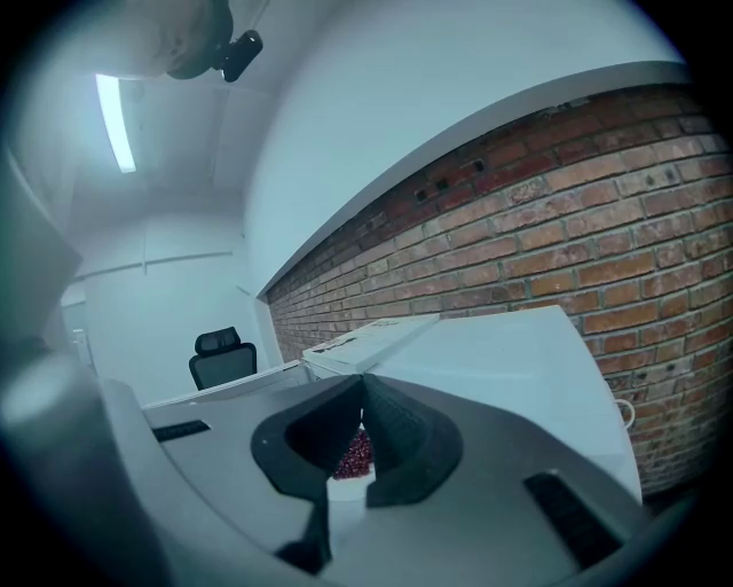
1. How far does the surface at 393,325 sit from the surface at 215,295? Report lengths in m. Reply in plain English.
Straight-line distance, the surface at 215,295 to the surface at 393,325: 2.664 m.
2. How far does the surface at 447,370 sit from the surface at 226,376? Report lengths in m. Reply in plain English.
Straight-line distance, the surface at 226,376 to the surface at 447,370: 1.498 m.
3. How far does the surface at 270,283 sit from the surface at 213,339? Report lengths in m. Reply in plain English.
Straight-line distance, the surface at 213,339 to the surface at 270,283: 0.734 m.
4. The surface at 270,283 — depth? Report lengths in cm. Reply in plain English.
The estimated depth of the surface at 270,283 from the camera is 158.5 cm.
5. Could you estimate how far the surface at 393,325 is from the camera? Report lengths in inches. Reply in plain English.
The distance between the lens and the surface at 393,325 is 16.1 in.
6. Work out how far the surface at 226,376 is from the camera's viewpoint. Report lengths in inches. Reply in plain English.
In this image, the depth of the surface at 226,376 is roughly 39.1 in.
